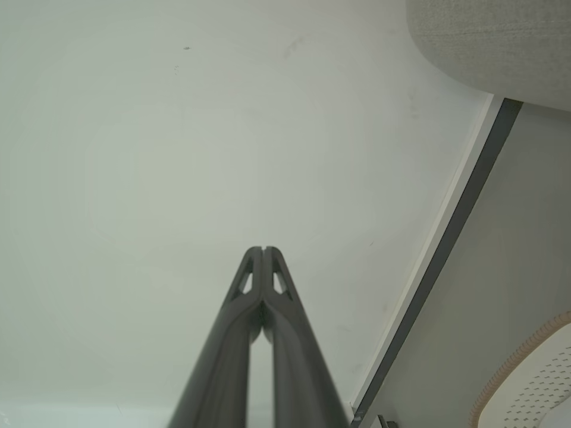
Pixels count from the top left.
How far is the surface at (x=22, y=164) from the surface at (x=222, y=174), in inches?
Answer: 14.5
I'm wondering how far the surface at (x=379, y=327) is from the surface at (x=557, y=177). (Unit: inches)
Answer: 19.4
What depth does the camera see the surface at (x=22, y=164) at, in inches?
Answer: 19.6
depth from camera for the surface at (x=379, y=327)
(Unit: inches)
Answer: 29.8
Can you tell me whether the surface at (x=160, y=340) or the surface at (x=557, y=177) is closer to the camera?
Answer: surface at (x=557, y=177)
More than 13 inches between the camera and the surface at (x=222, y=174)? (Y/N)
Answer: Y.
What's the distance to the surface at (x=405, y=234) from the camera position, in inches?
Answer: 25.2
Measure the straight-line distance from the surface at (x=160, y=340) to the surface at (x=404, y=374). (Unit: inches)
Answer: 27.2
